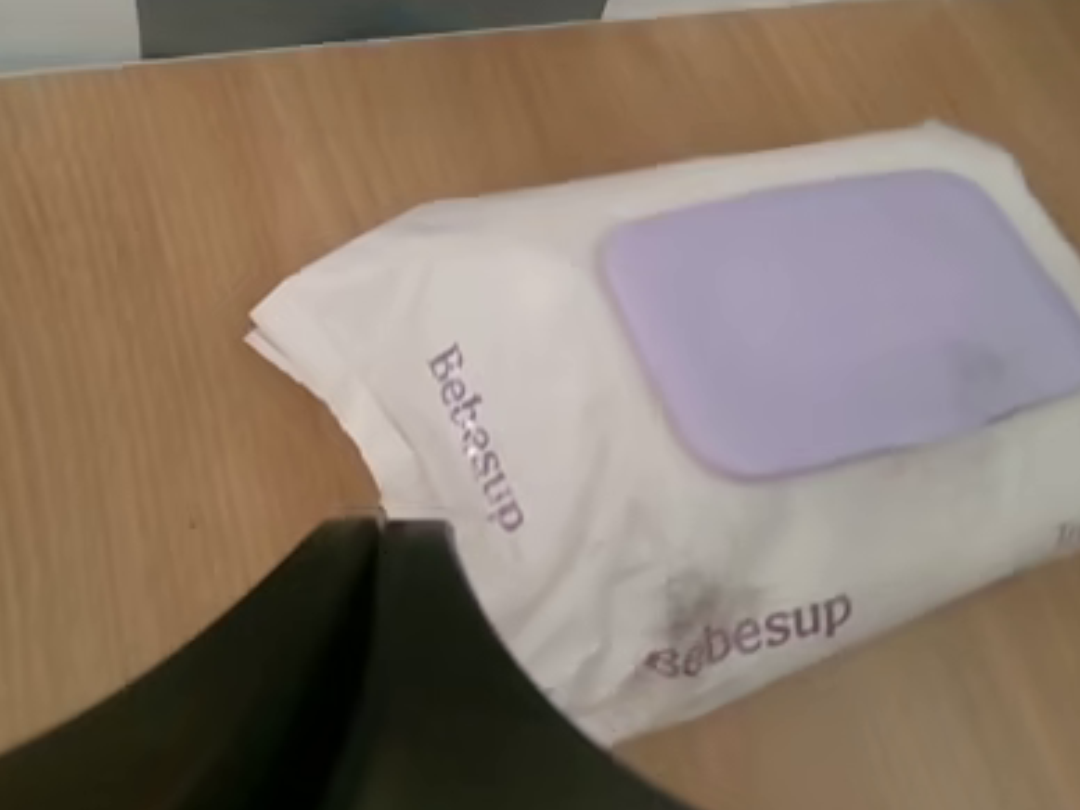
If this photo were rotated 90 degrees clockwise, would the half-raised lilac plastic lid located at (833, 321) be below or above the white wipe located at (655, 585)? below
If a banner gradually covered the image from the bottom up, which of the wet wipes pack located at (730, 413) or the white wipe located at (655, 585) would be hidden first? the white wipe
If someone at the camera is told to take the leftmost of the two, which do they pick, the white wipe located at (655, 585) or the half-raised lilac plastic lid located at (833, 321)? the white wipe
